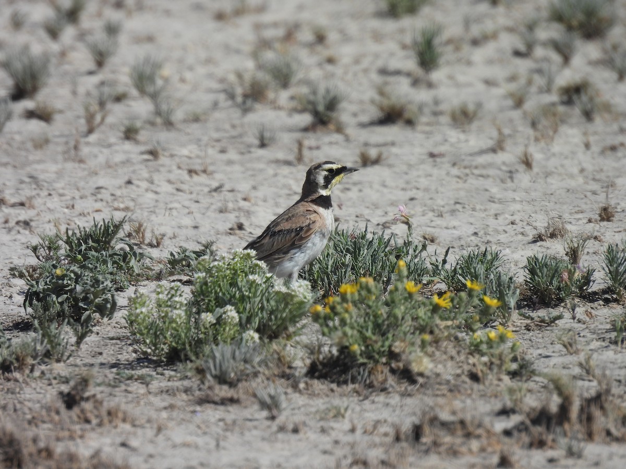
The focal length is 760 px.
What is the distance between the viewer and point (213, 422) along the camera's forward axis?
4.85 metres

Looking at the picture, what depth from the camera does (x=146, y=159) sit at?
1026 centimetres

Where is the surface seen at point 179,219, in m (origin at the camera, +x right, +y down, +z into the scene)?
(-1.51, -0.17, 8.66)

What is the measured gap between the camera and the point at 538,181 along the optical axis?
31.2 feet

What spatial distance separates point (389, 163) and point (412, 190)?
93 cm

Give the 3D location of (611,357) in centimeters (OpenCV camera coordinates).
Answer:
(215, 88, 550)

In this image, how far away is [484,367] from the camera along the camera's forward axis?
5.24 meters

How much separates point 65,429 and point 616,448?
10.8 ft

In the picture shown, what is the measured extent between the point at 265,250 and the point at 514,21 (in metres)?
10.3

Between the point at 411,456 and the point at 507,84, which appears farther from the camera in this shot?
the point at 507,84

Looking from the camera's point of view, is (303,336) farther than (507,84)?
No

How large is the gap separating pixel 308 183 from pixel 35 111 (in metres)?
6.00

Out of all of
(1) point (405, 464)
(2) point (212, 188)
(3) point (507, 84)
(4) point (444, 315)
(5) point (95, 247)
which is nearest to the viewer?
(1) point (405, 464)

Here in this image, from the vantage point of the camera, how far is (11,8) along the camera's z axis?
16094 mm

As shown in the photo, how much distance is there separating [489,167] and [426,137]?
53.7 inches

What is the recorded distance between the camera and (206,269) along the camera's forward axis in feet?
19.9

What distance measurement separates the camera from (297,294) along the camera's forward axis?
5672mm

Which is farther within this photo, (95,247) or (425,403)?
(95,247)

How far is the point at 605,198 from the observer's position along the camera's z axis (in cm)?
886

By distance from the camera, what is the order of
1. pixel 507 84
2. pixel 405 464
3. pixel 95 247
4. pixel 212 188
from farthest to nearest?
pixel 507 84 > pixel 212 188 > pixel 95 247 > pixel 405 464

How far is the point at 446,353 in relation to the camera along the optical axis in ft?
17.8

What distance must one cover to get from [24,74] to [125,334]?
7191 millimetres

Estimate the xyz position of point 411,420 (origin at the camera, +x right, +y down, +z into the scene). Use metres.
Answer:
(0.62, 1.17, 4.81)
